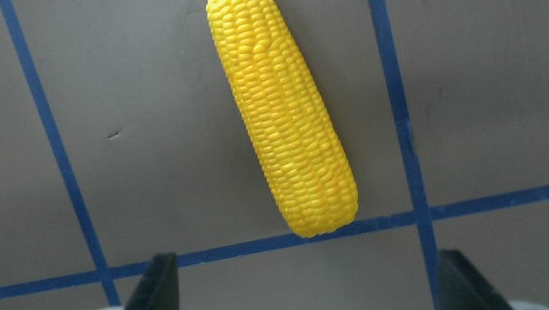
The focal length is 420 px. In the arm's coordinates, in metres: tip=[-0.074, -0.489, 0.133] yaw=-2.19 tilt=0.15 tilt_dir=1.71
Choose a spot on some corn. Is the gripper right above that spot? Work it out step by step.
Corn: pixel (297, 146)
Spot straight below the gripper: (308, 182)
Offset right in the picture ≈ -0.006 m
Offset up in the picture ≈ 0.021 m
Picture right, in the arm's axes = (cos(yaw), sin(yaw)) = (cos(-2.19), sin(-2.19)) = (-0.580, -0.814)
Picture up, in the arm's axes = (-sin(yaw), cos(yaw)) = (0.814, -0.580)
Move = offset right * picture right + offset up * picture up = -0.006 * (-0.580, -0.814) + 0.021 * (0.814, -0.580) = (0.021, -0.007) m
Target = tip + move = (-0.074, -0.489) + (0.021, -0.007) = (-0.053, -0.496) m
Distance to move = sqrt(0.021^2 + (-0.007)^2) = 0.022 m
Lined up (within 0.02 m)? 0.022 >= 0.02, so no
